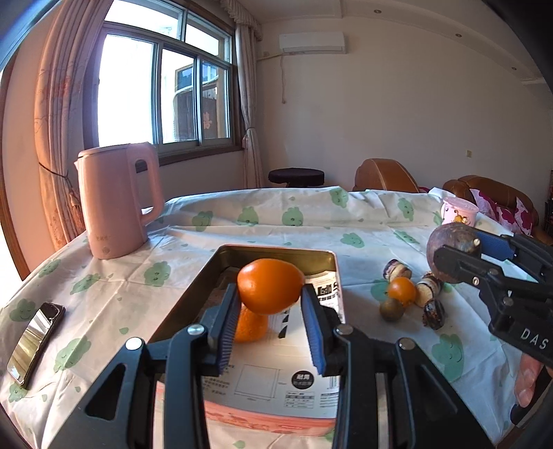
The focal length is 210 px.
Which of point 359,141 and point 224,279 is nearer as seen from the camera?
point 224,279

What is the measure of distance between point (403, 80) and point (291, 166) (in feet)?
6.090

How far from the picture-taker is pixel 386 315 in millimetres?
190

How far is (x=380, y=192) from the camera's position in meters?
0.469

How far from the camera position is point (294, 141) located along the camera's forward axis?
235.7 cm

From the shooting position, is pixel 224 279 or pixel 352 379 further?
pixel 224 279

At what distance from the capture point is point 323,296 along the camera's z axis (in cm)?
22.8

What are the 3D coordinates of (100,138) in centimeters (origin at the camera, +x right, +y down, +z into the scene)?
(-95.2, -54.9, 80.1)

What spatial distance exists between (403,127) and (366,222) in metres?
2.315

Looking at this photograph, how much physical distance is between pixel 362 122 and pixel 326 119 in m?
0.422

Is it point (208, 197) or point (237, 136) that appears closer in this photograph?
point (208, 197)

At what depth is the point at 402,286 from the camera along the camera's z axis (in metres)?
0.204

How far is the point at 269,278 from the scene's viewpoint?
108 mm

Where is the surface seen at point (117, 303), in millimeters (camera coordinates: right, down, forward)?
(-202, 88, 216)

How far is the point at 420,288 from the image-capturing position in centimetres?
20.1

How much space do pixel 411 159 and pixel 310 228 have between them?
240.1cm

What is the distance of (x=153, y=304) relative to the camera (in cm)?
22.5
